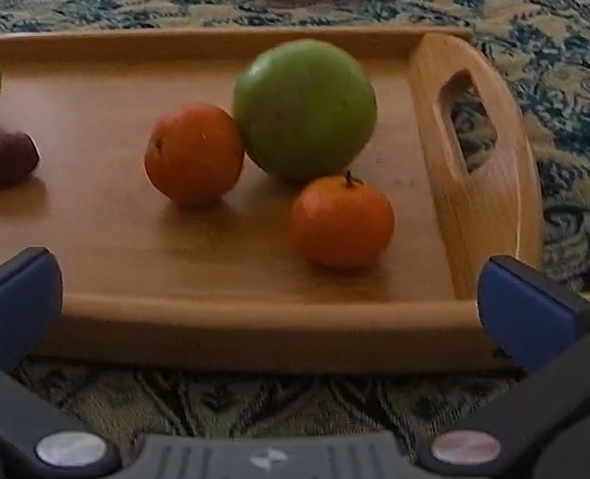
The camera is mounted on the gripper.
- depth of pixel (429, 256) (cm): 24
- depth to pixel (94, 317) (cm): 20
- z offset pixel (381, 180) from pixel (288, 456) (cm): 22
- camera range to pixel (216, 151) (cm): 26
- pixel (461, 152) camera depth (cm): 29
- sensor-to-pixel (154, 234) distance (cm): 26
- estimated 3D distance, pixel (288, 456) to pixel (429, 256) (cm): 19
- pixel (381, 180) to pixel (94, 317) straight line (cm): 14
